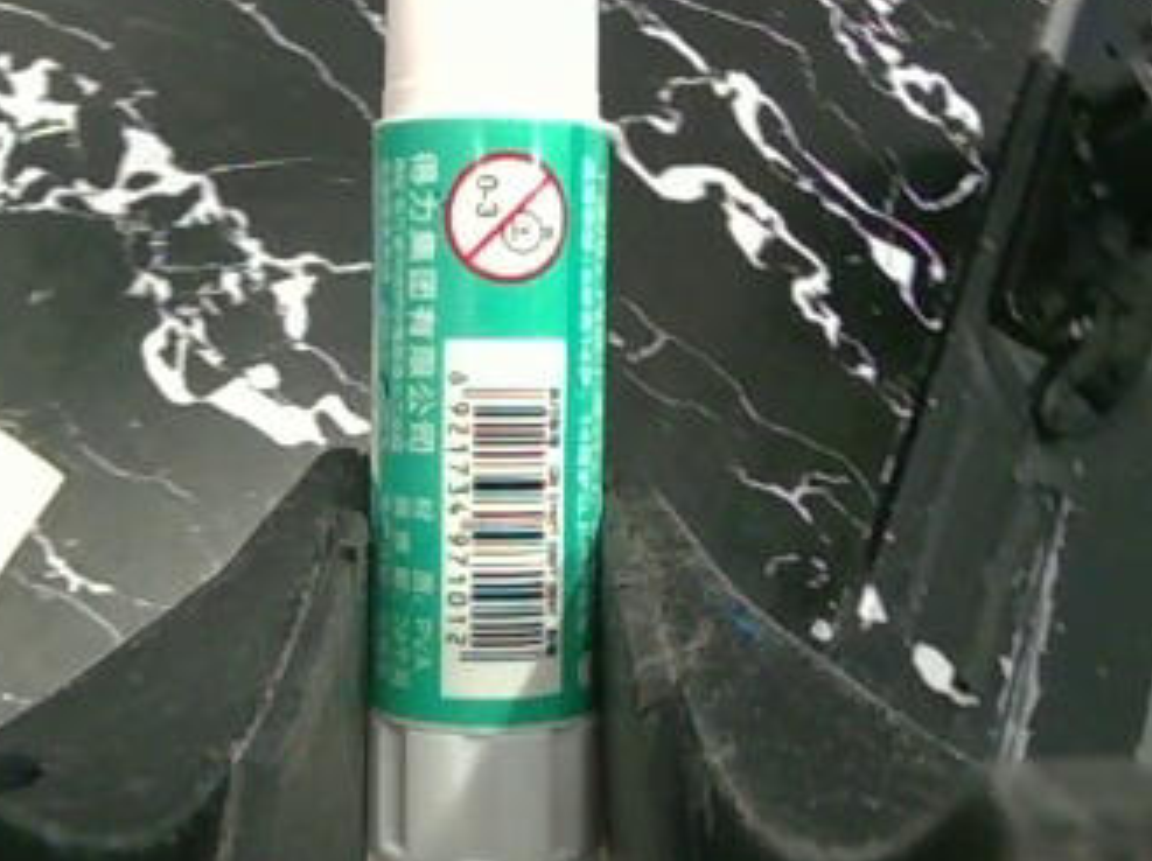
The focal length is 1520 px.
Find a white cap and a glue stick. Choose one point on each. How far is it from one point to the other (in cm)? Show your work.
White cap: pixel (488, 26), depth ≈ 11.7 cm
Glue stick: pixel (488, 145), depth ≈ 11.6 cm
Offset in the image plane ≈ 0.9 cm
Depth offset = 11.7 − 11.6 = 0.1 cm
Distance = √(offset in the image plane² + depth offset²) = √(0.9² + 0.1²) = 0.9 cm
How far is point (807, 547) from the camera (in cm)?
45.8
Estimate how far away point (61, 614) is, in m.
0.34
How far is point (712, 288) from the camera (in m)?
0.47
